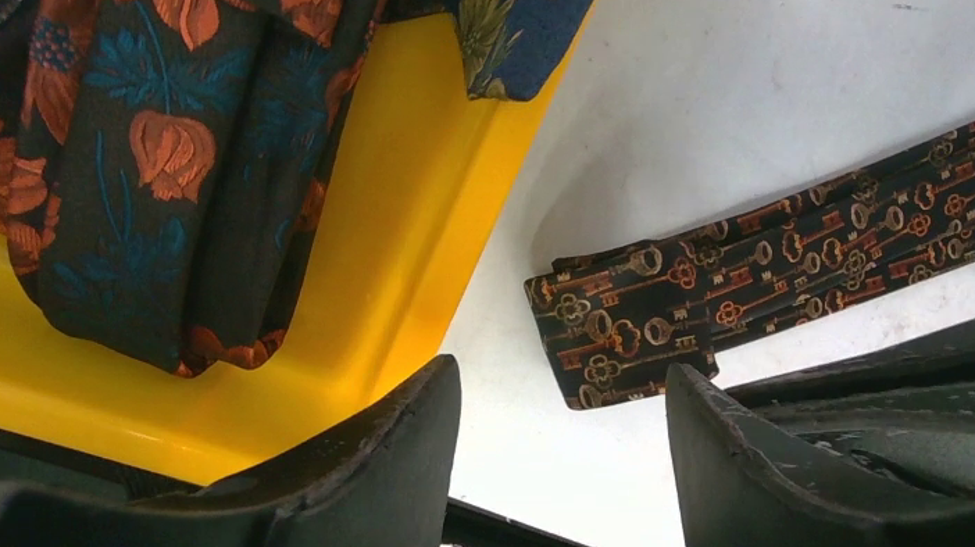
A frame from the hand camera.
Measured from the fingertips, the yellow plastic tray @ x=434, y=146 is 4 inches away.
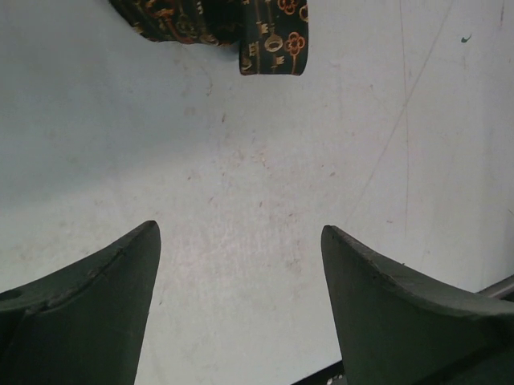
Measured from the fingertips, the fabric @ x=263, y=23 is 4 inches away.
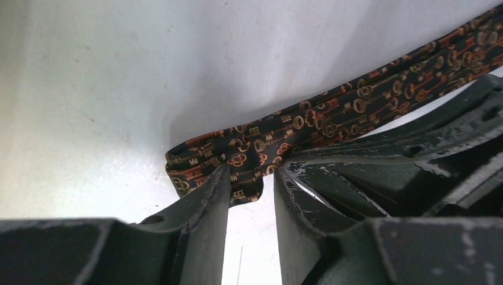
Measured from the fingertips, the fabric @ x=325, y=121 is 3 inches away.
